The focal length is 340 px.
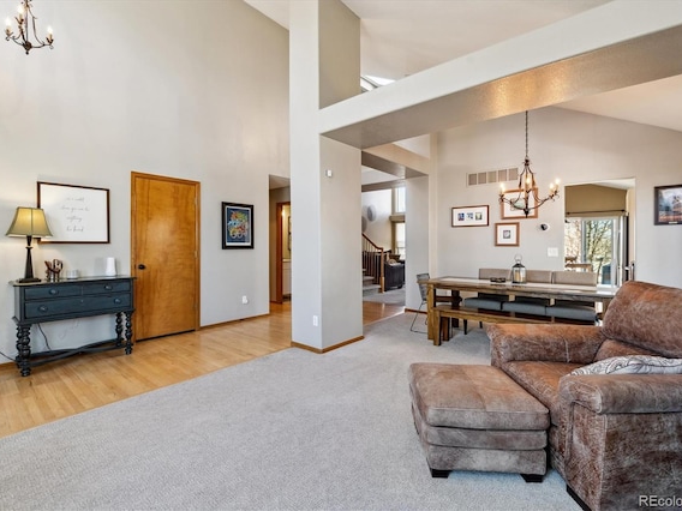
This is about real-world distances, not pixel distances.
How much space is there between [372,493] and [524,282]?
347 centimetres

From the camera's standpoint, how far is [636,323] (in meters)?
2.14

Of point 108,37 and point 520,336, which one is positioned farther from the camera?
point 108,37

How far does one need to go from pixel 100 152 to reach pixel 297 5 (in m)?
2.93

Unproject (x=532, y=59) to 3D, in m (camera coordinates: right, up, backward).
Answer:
(1.36, 1.40, -2.45)

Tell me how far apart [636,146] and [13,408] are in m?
7.40

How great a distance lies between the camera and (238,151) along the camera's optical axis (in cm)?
542

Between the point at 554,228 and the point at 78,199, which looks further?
the point at 554,228

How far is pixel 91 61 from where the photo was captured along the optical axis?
3.83 m

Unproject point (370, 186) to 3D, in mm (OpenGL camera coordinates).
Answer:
(674, 1611, -7895)

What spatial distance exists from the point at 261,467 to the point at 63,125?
4.09 m

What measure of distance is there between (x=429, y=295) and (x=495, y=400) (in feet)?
8.85

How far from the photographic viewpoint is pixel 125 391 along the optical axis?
2845 millimetres

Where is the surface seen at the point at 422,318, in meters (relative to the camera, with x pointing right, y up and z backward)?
(1.38, -1.08, -5.81)

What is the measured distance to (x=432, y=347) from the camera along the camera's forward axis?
4172mm

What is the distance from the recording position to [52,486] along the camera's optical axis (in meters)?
1.70

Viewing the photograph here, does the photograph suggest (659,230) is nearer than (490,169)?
Yes

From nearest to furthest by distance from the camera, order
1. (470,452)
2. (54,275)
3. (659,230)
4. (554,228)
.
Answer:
(470,452), (54,275), (659,230), (554,228)

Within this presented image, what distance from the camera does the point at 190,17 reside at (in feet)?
15.6

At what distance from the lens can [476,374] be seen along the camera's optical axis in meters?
2.11

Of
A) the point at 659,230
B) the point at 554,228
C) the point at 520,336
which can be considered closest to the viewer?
the point at 520,336

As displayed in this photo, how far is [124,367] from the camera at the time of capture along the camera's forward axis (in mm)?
3433

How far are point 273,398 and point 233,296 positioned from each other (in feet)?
9.77
